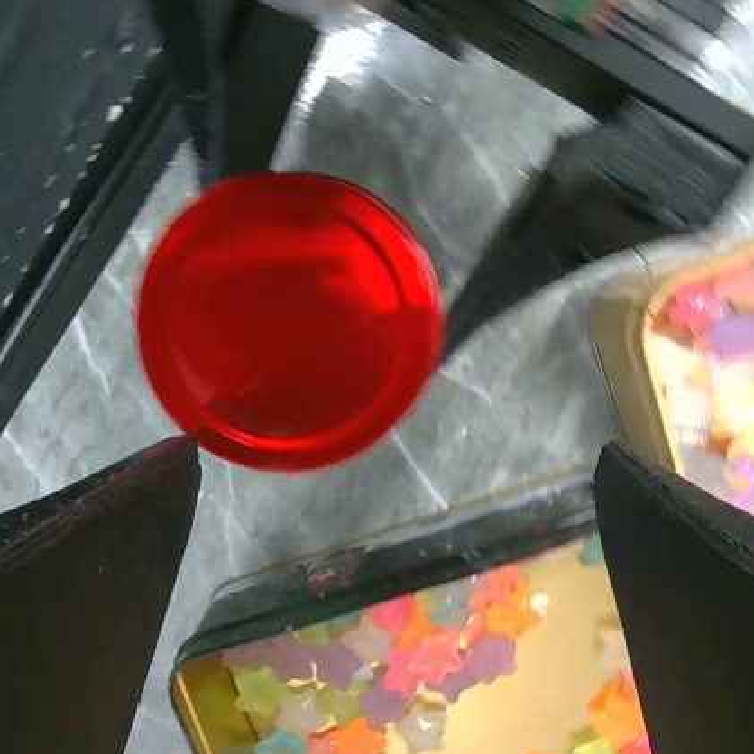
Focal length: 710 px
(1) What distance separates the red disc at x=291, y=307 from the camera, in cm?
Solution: 14.4
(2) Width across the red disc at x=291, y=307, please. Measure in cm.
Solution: 6.2
